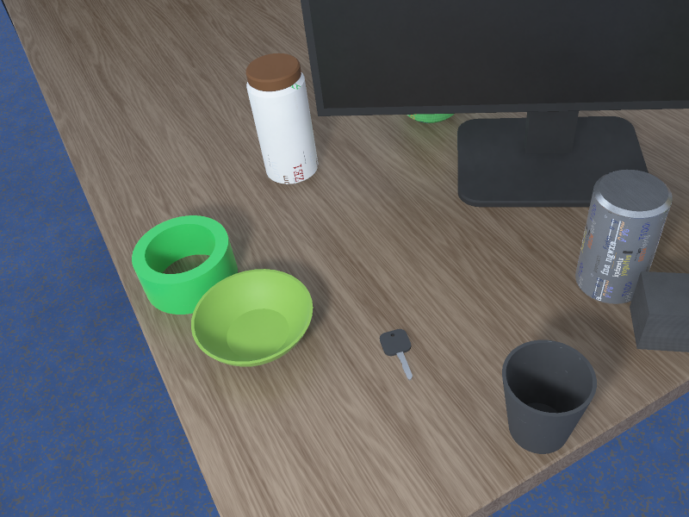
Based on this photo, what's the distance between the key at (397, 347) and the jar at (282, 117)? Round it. 30 centimeters
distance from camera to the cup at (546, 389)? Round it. 57 centimeters
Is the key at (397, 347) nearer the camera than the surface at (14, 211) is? Yes
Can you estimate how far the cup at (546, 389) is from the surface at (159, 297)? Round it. 39 centimeters
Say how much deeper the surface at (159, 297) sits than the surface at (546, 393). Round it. 12 centimeters
